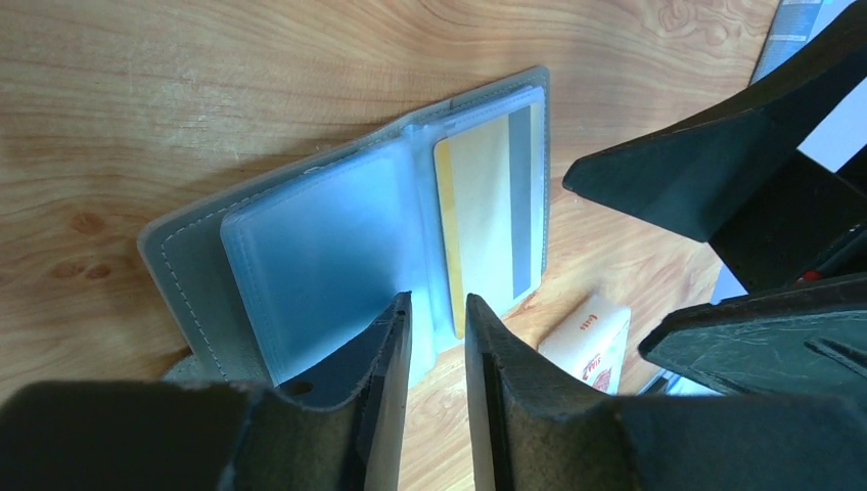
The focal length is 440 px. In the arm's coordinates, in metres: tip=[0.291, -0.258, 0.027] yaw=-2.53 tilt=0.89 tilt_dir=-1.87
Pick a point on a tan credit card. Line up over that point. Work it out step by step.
Tan credit card: at (489, 158)
Spot straight below the gripper: (416, 290)
Error right in the picture ≈ 0.031 m
Error up in the picture ≈ 0.044 m
Picture right, in the arm's axes = (cos(yaw), sin(yaw)) = (cos(-2.53), sin(-2.53)) = (-0.819, -0.574)
Picture up, in the arm's axes = (-sin(yaw), cos(yaw)) = (0.574, -0.819)
Move = error right × picture right + error up × picture up = 0.031 × (-0.819, -0.574) + 0.044 × (0.574, -0.819) = (0.000, -0.054) m
Target = tip + move = (0.291, -0.258) + (0.000, -0.054) = (0.291, -0.312) m
Length of the move = √(0.000² + (-0.054)²) = 0.054 m
Already lined up (within 0.02 m)? 0.054 ≥ 0.02, so no
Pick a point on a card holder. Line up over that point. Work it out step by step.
Card holder: at (281, 260)
Spot straight below the gripper: (416, 290)
Error right in the picture ≈ -0.048 m
Error up in the picture ≈ 0.027 m
Picture right, in the arm's axes = (cos(yaw), sin(yaw)) = (cos(-2.53), sin(-2.53)) = (-0.819, -0.574)
Picture up, in the arm's axes = (-sin(yaw), cos(yaw)) = (0.574, -0.819)
Move = error right × picture right + error up × picture up = -0.048 × (-0.819, -0.574) + 0.027 × (0.574, -0.819) = (0.055, 0.005) m
Target = tip + move = (0.291, -0.258) + (0.055, 0.005) = (0.346, -0.253) m
Length of the move = √(0.055² + 0.005²) = 0.055 m
Already lined up (within 0.02 m)? 0.055 ≥ 0.02, so no
